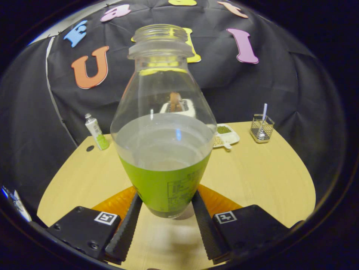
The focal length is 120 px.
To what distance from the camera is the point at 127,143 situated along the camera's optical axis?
61 millimetres

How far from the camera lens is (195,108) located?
6.7 centimetres

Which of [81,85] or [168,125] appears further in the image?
[81,85]

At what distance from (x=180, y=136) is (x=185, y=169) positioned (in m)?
0.023

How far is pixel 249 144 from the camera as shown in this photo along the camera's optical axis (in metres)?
0.440

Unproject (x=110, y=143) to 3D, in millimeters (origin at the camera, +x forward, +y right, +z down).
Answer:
(546, -350, 51)

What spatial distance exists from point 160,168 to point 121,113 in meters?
0.043

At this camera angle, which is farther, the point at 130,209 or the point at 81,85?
the point at 81,85

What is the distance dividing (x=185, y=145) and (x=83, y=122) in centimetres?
90.1

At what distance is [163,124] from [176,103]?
0.58 inches

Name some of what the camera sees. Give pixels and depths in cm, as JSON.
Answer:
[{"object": "bottle", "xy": [164, 150], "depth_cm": 6.2}, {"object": "tabletop", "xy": [254, 172], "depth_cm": 31.6}]

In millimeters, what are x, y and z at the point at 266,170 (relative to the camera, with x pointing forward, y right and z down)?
(310, 297, 133)

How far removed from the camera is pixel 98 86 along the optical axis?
0.532 m

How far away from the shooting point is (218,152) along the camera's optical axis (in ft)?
1.393

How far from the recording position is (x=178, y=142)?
0.205 ft

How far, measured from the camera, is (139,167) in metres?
0.065

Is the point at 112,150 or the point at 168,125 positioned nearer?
the point at 168,125

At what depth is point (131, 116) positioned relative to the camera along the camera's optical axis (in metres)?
0.060
